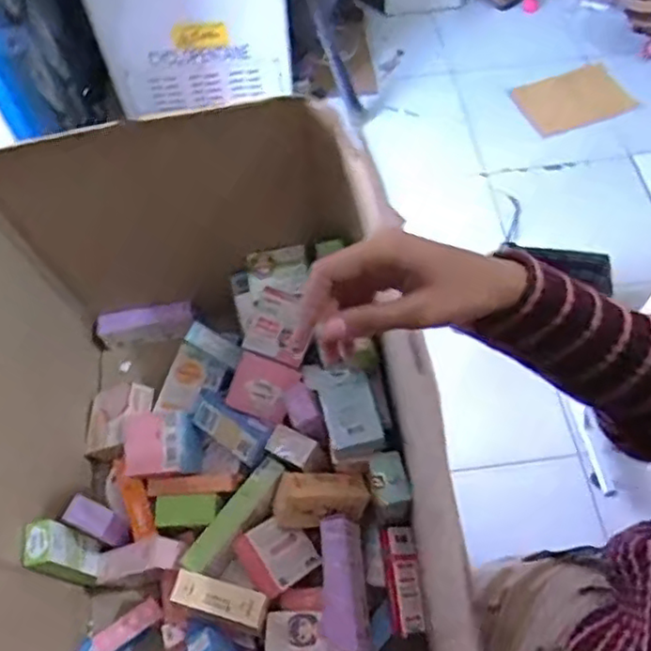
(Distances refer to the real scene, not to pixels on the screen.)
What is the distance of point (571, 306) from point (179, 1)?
1388 millimetres

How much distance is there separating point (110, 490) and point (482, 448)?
851mm

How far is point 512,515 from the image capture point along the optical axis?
1.385 m

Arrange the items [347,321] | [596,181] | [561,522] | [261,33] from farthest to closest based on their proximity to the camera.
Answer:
[596,181]
[261,33]
[561,522]
[347,321]

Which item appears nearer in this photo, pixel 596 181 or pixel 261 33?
pixel 261 33

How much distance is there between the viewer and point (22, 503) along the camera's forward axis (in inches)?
22.07

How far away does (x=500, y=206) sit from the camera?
174.1cm

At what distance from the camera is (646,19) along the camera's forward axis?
1.798 m

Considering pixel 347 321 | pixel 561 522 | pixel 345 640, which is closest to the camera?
pixel 347 321

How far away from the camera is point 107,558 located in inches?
24.63

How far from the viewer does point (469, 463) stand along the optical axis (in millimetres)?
1328

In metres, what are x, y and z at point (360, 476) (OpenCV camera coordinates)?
(0.033, 0.144, 0.612)

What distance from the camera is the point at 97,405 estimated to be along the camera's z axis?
27.24 inches

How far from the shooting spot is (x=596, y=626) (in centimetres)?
35.7

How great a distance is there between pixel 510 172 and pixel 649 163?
0.365m

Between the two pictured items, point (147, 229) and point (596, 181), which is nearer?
point (147, 229)

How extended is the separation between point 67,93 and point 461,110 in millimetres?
978

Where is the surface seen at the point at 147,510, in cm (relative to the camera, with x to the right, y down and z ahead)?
(-18.0, 18.7, 64.2)

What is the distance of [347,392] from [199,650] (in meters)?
0.252

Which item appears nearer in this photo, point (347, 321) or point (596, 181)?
point (347, 321)

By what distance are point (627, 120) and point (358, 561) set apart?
149.5 cm

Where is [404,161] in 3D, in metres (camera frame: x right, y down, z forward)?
(0.210, -0.438, 1.743)

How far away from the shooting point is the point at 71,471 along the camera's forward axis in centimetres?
65.6
